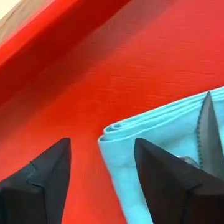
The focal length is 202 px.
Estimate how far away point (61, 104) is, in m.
0.135
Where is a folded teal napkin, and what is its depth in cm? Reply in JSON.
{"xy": [160, 130], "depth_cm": 12.4}
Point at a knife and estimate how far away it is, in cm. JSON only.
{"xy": [208, 134], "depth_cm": 12.7}
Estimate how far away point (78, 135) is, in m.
0.141
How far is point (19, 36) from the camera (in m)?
0.103
